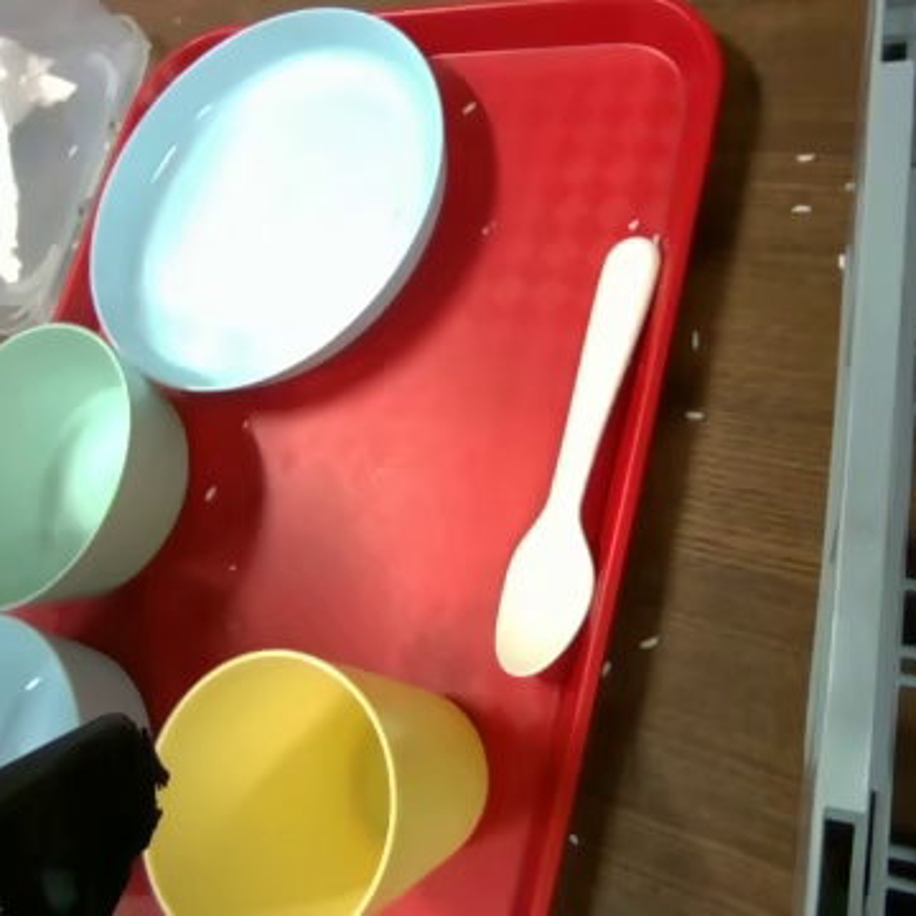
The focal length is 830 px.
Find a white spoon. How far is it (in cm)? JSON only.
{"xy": [550, 583], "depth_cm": 27.1}
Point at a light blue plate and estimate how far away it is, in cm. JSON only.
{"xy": [278, 176], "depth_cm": 37.8}
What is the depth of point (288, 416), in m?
0.341
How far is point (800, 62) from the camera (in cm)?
30.5
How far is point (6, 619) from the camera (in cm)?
30.2
